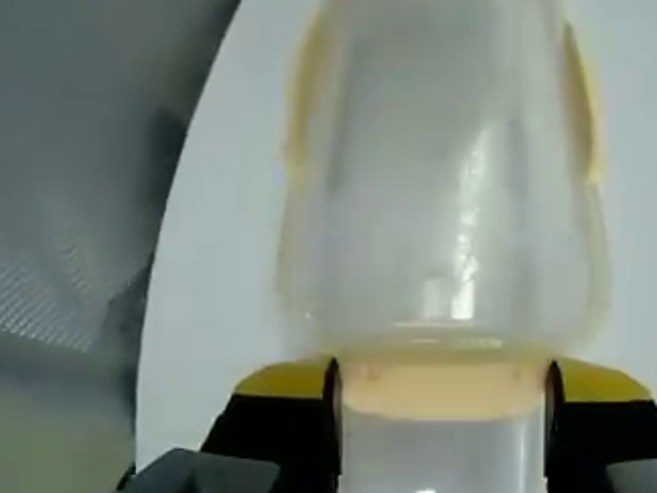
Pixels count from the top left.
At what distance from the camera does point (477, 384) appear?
117 millimeters.

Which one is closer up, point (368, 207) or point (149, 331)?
Point (368, 207).

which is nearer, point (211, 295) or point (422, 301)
Point (422, 301).

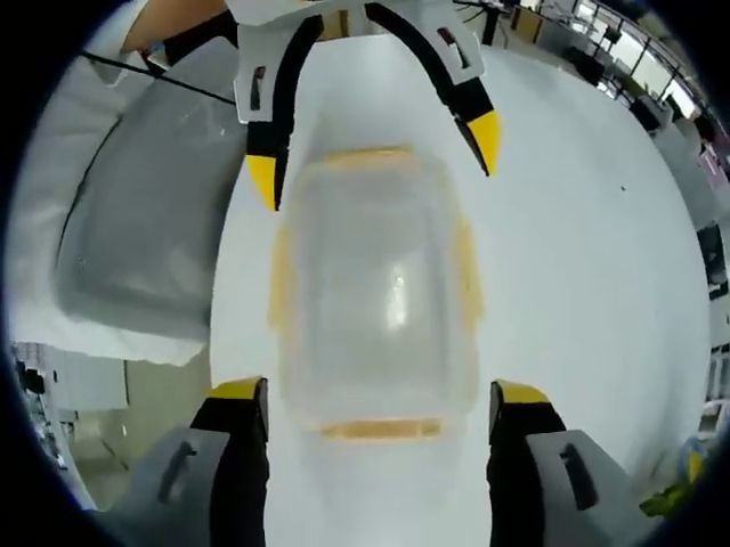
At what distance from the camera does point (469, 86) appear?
88 millimeters.

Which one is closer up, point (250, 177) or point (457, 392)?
Point (457, 392).

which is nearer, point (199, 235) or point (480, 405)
Point (480, 405).

